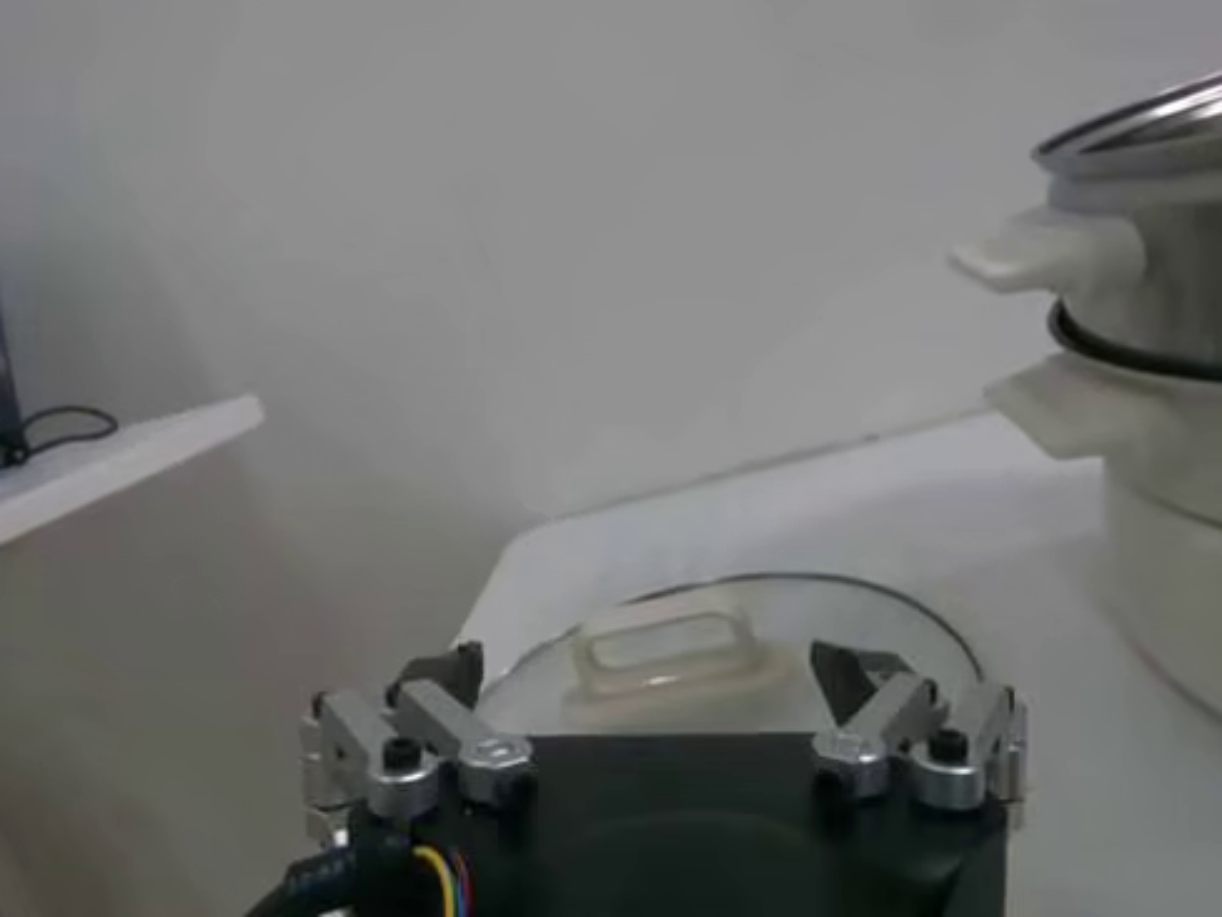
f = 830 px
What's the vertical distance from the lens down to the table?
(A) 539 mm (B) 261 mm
B
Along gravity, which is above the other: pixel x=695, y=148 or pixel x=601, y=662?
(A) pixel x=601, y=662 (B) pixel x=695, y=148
B
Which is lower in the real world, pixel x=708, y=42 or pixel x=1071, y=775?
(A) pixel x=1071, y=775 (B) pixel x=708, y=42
A
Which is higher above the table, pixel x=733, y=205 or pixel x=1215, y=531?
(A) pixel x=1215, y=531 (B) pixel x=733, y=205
B
